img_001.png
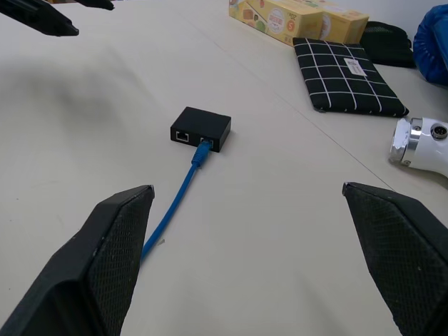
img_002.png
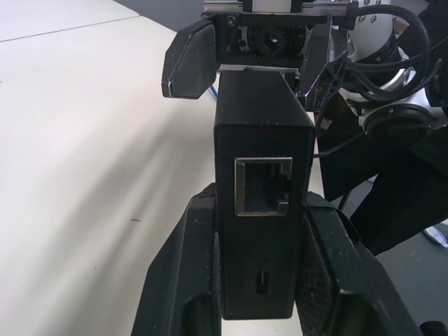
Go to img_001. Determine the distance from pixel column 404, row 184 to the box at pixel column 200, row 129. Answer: The estimated distance from the box at pixel column 200, row 129 to pixel column 404, row 184 is 0.218 meters.
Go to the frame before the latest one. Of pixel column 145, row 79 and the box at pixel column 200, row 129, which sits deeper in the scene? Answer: Of pixel column 145, row 79 and the box at pixel column 200, row 129, the one with the larger depth is pixel column 145, row 79.
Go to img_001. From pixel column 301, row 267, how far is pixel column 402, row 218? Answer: Measured in 3D, the distance from pixel column 301, row 267 to pixel column 402, row 218 is 0.150 meters.
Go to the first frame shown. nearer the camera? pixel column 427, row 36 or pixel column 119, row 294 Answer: When pixel column 427, row 36 and pixel column 119, row 294 are compared by distance to the camera, the closer is pixel column 119, row 294.
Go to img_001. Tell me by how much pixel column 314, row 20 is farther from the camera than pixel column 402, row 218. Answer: The extra depth of pixel column 314, row 20 over pixel column 402, row 218 is 0.453 meters.
